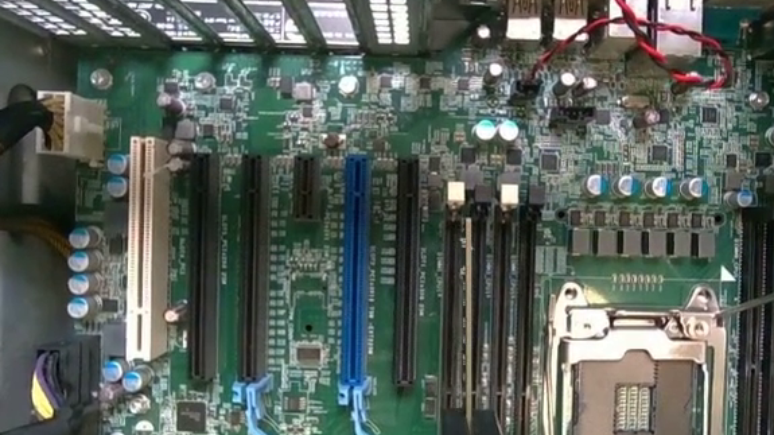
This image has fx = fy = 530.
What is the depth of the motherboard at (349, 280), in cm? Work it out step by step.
Real size ~ 28.0 cm
Edge pixels: (76, 296), (763, 258)
Size in pixels = sqrt((763 - 76)**2 + (296 - 258)**2) = 688 px
Distance = focal length * real size / size in pixels = 530 * 28.0 / 688 = 21.6 cm
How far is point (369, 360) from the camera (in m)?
0.219
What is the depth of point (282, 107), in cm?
21.8
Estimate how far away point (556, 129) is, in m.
0.221
